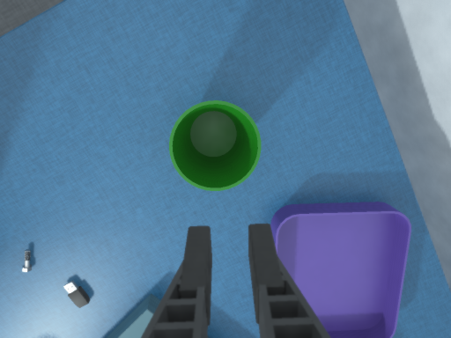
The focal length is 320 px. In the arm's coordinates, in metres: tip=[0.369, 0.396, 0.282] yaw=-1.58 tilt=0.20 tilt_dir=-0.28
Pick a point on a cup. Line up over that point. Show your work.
Cup: at (215, 145)
Where the gripper would land: (213, 132)
Gap right in the image ≈ 0.002 m
Gap up in the image ≈ -0.016 m
Image right, in the arm's axes = (cos(yaw), sin(yaw)) = (cos(-1.58), sin(-1.58)) = (-0.009, -1.000)
Image up, in the arm's axes = (-sin(yaw), cos(yaw)) = (1.000, -0.009)
Move = gap right · image right + gap up · image up = 0.002 · (-0.009, -1.000) + (-0.016) · (1.000, -0.009) = (-0.016, -0.002) m
Goal = tip + move = (0.369, 0.396) + (-0.016, -0.002) = (0.353, 0.394) m
Distance to move = √((-0.016)² + (-0.002)²) = 0.016 m
Already lined up (within 0.02 m)? 0.016 < 0.02, so yes
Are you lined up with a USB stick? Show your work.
USB stick: at (77, 294)
Where the gripper would land: (213, 132)
Gap right in the image ≈ -0.178 m
Gap up in the image ≈ -0.192 m
Image right, in the arm's axes = (cos(yaw), sin(yaw)) = (cos(-1.58), sin(-1.58)) = (-0.009, -1.000)
Image up, in the arm's axes = (-sin(yaw), cos(yaw)) = (1.000, -0.009)
Move = gap right · image right + gap up · image up = -0.178 · (-0.009, -1.000) + (-0.192) · (1.000, -0.009) = (-0.190, 0.180) m
Goal = tip + move = (0.369, 0.396) + (-0.190, 0.180) = (0.179, 0.576) m
Distance to move = √((-0.190)² + 0.180²) = 0.262 m
Lined up (within 0.02 m)? 0.262 ≥ 0.02, so no
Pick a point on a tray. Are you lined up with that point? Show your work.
Tray: at (346, 262)
Where the gripper would land: (213, 132)
Gap right in the image ≈ 0.164 m
Gap up in the image ≈ -0.179 m
Image right, in the arm's axes = (cos(yaw), sin(yaw)) = (cos(-1.58), sin(-1.58)) = (-0.009, -1.000)
Image up, in the arm's axes = (-sin(yaw), cos(yaw)) = (1.000, -0.009)
Move = gap right · image right + gap up · image up = 0.164 · (-0.009, -1.000) + (-0.179) · (1.000, -0.009) = (-0.180, -0.162) m
Goal = tip + move = (0.369, 0.396) + (-0.180, -0.162) = (0.189, 0.234) m
Distance to move = √((-0.180)² + (-0.162)²) = 0.242 m
Lined up (within 0.02 m)? 0.242 ≥ 0.02, so no
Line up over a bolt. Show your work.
Bolt: at (27, 264)
Where the gripper would land: (213, 132)
Gap right in the image ≈ -0.231 m
Gap up in the image ≈ -0.147 m
Image right, in the arm's axes = (cos(yaw), sin(yaw)) = (cos(-1.58), sin(-1.58)) = (-0.009, -1.000)
Image up, in the arm's axes = (-sin(yaw), cos(yaw)) = (1.000, -0.009)
Move = gap right · image right + gap up · image up = -0.231 · (-0.009, -1.000) + (-0.147) · (1.000, -0.009) = (-0.145, 0.232) m
Goal = tip + move = (0.369, 0.396) + (-0.145, 0.232) = (0.224, 0.628) m
Distance to move = √((-0.145)² + 0.232²) = 0.274 m
Already lined up (within 0.02 m)? 0.274 ≥ 0.02, so no
